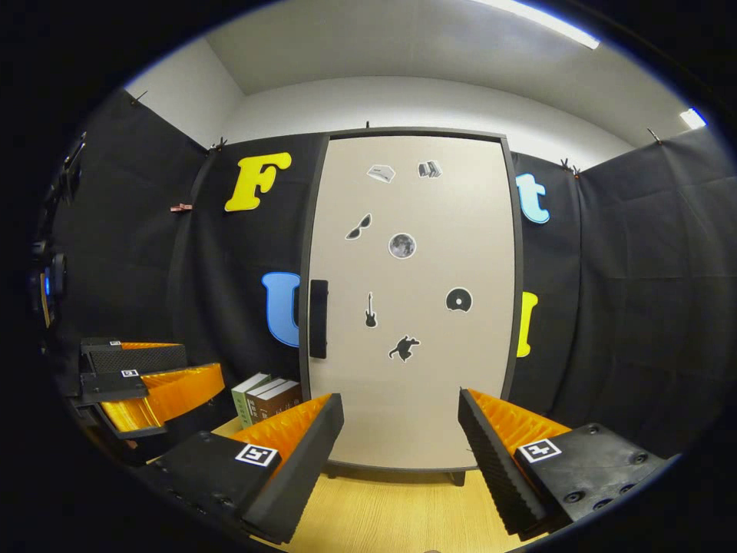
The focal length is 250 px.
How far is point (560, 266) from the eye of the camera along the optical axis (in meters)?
0.871

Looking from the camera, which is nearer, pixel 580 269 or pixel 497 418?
pixel 497 418

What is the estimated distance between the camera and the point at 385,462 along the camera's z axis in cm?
38.5

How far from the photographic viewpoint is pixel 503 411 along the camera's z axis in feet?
0.314

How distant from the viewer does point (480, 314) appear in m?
0.372

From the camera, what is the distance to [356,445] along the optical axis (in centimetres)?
39.7

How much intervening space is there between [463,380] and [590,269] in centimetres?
100.4

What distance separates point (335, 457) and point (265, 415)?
0.246 m

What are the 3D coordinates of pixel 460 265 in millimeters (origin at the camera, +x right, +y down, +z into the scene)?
(150, -21, 385)

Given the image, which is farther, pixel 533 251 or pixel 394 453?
pixel 533 251

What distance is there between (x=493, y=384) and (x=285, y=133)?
4.642 feet

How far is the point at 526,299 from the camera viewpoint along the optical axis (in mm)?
879

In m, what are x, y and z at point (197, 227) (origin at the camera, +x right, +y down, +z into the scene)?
(-0.810, -0.260, 0.941)

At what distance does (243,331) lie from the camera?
2.996ft

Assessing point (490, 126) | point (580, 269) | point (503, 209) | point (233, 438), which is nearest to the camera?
point (233, 438)

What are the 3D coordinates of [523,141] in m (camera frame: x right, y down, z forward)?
(0.819, -0.856, 0.963)

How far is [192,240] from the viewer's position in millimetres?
935

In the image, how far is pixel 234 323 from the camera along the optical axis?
91.2 cm

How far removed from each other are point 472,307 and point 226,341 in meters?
0.999

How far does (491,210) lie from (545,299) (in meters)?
0.775

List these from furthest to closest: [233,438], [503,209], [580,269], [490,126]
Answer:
[490,126]
[580,269]
[503,209]
[233,438]

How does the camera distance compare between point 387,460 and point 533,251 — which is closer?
point 387,460

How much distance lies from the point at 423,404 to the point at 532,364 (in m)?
0.818
